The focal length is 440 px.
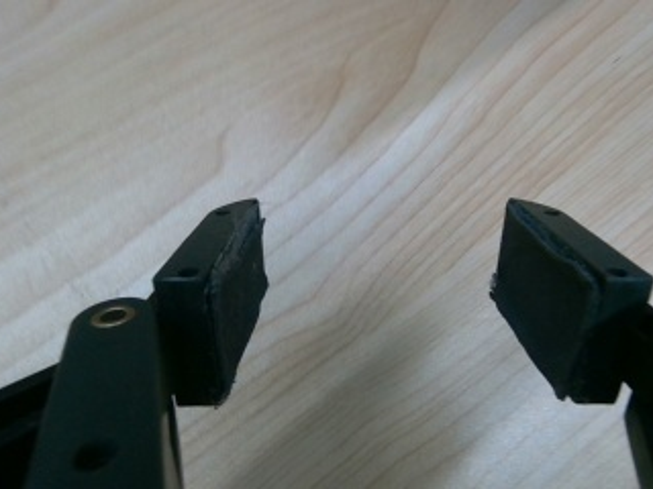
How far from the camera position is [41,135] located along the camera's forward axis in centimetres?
15.6

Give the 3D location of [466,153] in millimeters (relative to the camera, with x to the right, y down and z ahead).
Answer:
(49, -31, 151)

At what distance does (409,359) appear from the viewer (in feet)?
0.415

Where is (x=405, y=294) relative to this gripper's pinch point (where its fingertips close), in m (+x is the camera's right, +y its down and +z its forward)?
(0.007, 0.013, 0.023)

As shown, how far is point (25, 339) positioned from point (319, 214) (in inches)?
3.62

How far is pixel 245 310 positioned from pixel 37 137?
0.370 ft

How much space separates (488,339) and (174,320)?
0.091 m

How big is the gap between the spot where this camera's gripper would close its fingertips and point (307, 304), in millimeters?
35

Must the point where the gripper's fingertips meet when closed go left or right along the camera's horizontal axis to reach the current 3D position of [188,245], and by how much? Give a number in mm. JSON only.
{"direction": "left", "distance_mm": 43}

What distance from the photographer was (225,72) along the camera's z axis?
16.5 centimetres

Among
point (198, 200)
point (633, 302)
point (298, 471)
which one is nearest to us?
point (633, 302)

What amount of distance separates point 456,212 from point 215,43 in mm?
110

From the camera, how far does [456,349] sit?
127 mm

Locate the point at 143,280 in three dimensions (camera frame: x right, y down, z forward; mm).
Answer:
(-55, 11, 136)

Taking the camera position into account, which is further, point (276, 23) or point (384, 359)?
point (276, 23)

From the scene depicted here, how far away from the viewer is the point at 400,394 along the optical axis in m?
0.123

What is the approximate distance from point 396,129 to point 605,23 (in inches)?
4.06

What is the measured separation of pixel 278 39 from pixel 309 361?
12.1 cm

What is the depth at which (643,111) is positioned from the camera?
15.7cm

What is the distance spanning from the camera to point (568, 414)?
0.120m

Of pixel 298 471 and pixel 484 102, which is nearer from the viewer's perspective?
pixel 298 471

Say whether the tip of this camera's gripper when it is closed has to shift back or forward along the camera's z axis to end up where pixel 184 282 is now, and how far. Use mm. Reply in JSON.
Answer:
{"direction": "back", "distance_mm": 37}

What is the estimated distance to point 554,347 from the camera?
0.083 metres

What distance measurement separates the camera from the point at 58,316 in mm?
133

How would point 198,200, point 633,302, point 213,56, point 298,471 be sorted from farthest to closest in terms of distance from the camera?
point 213,56 > point 198,200 > point 298,471 > point 633,302

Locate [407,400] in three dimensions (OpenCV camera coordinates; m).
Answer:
(0.023, 0.044, 0.122)

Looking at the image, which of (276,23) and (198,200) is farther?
(276,23)
